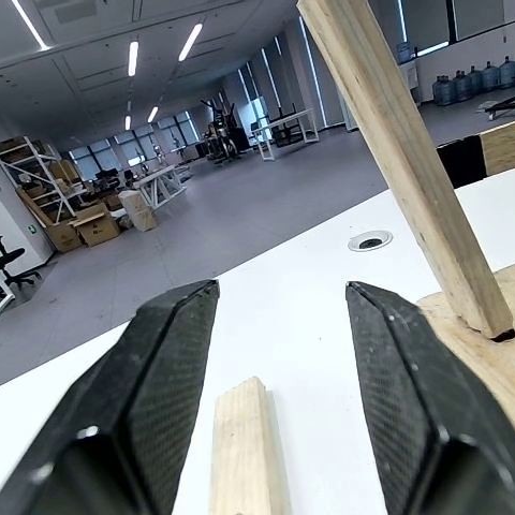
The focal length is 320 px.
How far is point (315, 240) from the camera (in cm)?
49.0
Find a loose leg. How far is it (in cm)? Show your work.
Location: (248, 452)
Edges: (212, 445), (281, 445)
Span in pixels = 281 - 212 = 69 px
True span ≈ 4.5 cm
Distance from the camera = focal length · true span / span in pixels = 320 · 4.5 / 69 = 20.9 cm
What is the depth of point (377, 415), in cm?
7.3
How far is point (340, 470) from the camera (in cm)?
19.0
